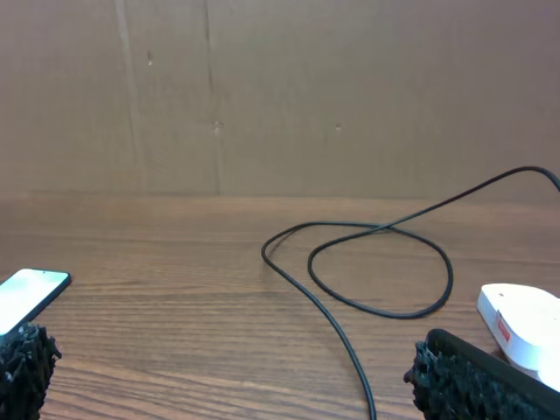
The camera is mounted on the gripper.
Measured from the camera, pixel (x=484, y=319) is 35.8 centimetres away.
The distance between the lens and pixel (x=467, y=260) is 46.0 centimetres.
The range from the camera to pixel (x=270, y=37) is 54.2 centimetres.
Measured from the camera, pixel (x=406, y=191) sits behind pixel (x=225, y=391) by 32.2 centimetres.
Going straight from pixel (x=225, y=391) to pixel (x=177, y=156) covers 42.7 centimetres.
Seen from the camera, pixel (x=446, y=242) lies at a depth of 49.9 centimetres.
